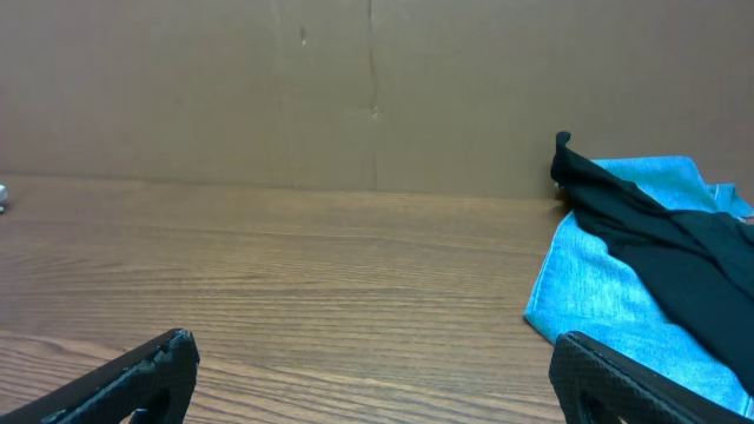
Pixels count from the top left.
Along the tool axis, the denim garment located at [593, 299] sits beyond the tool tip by 23.2 centimeters.
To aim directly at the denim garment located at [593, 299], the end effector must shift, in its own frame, down.
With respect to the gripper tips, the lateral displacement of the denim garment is 21.4 centimeters right.
